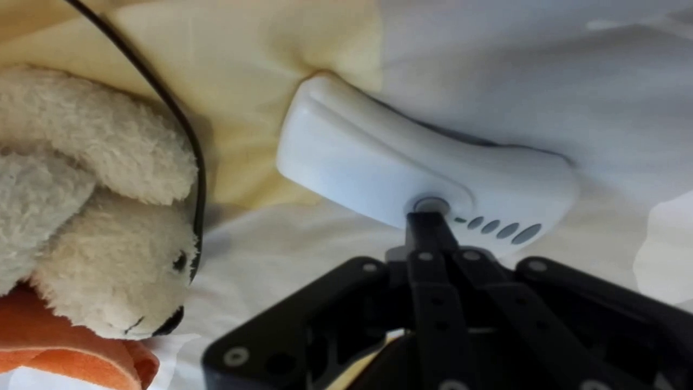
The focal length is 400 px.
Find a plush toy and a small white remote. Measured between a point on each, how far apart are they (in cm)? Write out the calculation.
Plush toy: at (108, 216), depth ≈ 14.7 cm
Small white remote: at (352, 146), depth ≈ 14.8 cm
Difference in the image plane ≈ 9.4 cm
Depth difference = 14.8 - 14.7 = 0.1 cm
Total distance = √(difference in the image plane² + depth difference²) = √(9.4² + 0.1²) = 9.4 cm
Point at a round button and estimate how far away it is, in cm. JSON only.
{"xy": [432, 204], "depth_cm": 16.0}
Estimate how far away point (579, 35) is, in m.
0.133
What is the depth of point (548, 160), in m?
0.169
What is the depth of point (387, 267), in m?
0.122
